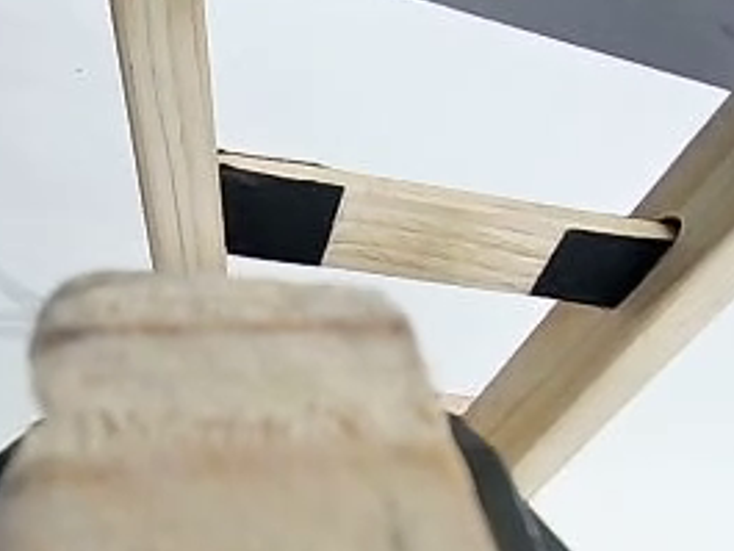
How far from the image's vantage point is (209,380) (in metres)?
0.072

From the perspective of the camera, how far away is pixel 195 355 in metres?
0.073

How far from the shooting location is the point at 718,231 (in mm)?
204

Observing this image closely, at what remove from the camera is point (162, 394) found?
0.228ft

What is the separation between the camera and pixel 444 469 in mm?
71

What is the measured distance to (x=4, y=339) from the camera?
0.316 metres

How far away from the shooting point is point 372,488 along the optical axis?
6.7cm

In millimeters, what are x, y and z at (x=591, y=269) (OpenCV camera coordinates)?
(53, -1, 214)

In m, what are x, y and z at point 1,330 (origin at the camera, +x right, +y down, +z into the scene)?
(-0.144, 0.021, 0.318)

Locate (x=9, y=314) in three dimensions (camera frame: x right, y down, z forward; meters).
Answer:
(-0.144, 0.015, 0.326)

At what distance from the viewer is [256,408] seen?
0.070 m

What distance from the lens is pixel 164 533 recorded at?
61mm
